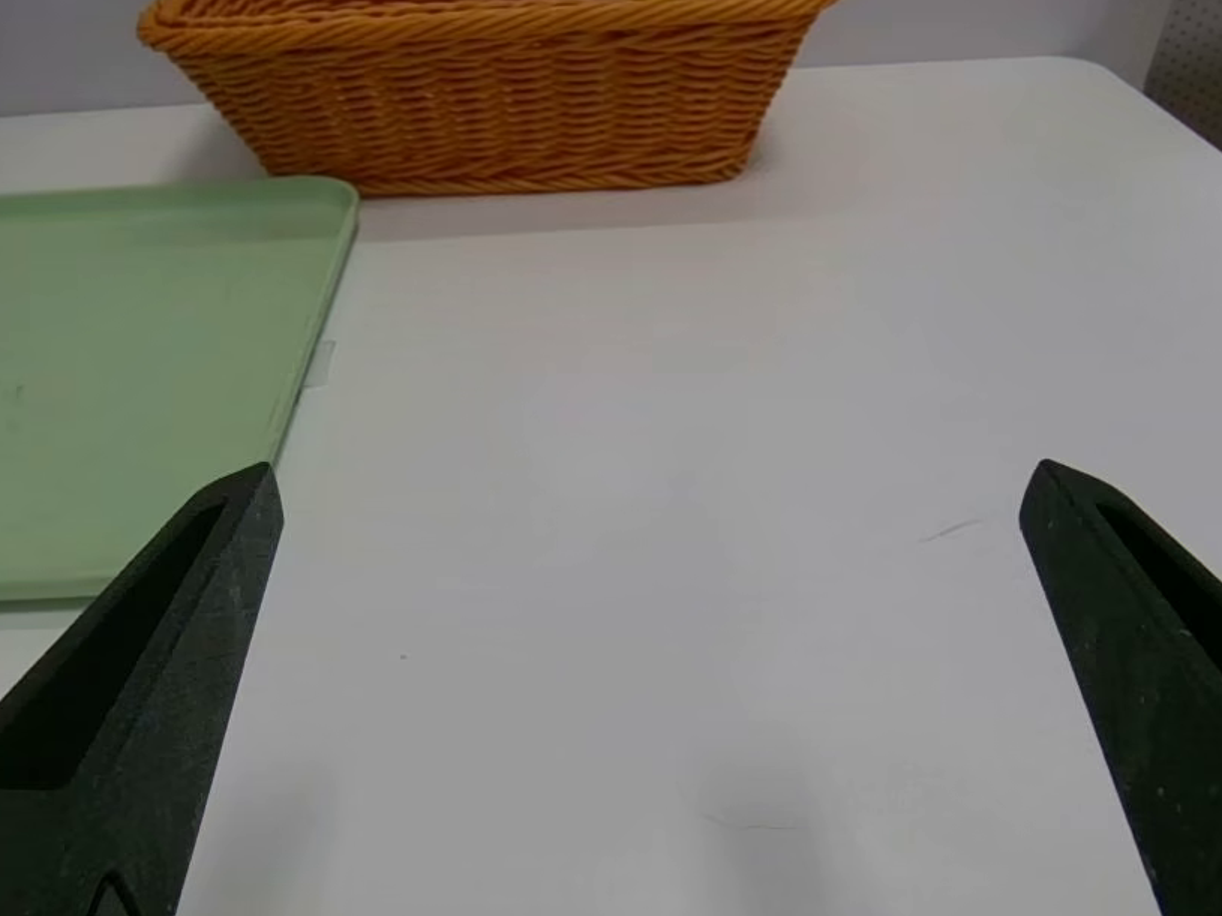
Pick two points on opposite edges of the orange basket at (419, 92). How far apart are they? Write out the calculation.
True size ~ 24.2 cm
Opposite edges: (204, 92), (774, 92)
Size in pixels = 774 - 204 = 570 px
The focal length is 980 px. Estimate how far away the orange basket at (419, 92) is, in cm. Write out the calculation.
Distance = focal length * true size / size in pixels = 980 * 24.2 / 570 = 41.6 cm
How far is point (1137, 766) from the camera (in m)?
0.093
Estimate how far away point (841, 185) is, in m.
0.443
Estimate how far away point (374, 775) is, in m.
0.220
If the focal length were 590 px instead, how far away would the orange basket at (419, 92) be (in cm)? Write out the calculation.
Distance = focal length * true size / size in pixels = 590 * 24.2 / 570 = 25.0 cm
